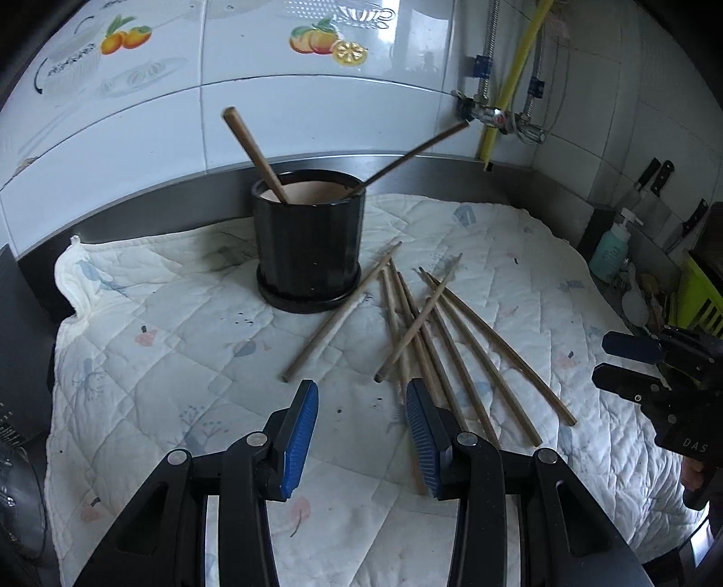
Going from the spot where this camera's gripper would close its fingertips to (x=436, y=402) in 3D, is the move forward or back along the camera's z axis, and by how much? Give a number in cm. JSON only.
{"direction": "forward", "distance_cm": 7.4}

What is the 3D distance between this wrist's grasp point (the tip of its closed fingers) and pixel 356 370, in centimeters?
9.6

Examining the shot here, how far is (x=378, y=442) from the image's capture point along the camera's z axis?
0.600ft

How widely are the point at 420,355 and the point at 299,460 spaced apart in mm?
171

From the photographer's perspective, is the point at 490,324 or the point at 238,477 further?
the point at 490,324

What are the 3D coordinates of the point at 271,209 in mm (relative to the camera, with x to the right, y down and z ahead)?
(-71, -82, 200)

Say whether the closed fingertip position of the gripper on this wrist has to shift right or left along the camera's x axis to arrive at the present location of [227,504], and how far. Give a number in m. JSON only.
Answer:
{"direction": "left", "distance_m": 0.032}

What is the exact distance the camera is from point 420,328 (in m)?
0.26

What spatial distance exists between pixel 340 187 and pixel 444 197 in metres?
0.23

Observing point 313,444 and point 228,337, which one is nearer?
point 313,444

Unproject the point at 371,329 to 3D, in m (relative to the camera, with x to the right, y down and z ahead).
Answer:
(0.009, 0.015, 0.259)

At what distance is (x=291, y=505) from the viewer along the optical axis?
144 mm

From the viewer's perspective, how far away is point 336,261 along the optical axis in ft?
0.80

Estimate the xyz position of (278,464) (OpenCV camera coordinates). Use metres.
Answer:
(-0.024, 0.044, 0.071)

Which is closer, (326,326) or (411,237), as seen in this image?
(326,326)

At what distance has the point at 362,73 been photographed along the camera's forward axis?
0.26 meters

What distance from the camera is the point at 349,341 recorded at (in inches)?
9.74

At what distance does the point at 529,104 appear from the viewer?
32.9 cm

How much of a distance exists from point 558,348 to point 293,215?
12.08 inches

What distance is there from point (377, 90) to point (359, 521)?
1.470ft

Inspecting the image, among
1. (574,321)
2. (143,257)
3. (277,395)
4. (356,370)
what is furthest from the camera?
(574,321)

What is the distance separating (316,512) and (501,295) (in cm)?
30.7

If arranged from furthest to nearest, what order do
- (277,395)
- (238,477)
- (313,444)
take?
(277,395), (313,444), (238,477)

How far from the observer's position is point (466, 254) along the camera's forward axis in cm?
37.5

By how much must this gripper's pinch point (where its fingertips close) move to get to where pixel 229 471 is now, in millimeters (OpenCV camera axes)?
(-36, 9, -69)

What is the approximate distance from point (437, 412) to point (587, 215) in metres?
0.59

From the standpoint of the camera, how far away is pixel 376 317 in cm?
27.2
